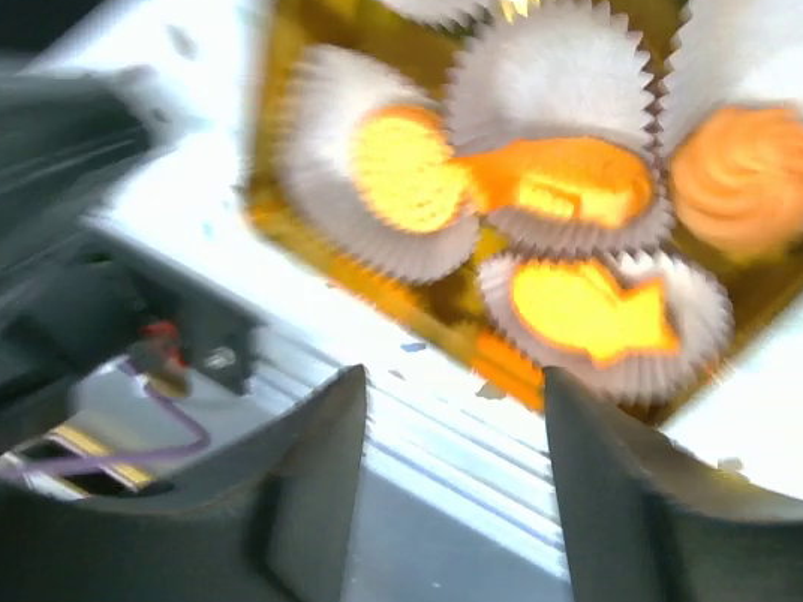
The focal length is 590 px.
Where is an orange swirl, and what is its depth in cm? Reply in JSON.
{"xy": [752, 172], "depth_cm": 15.5}
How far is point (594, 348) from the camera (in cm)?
21.9
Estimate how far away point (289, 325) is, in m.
0.331
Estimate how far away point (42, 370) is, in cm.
29.8
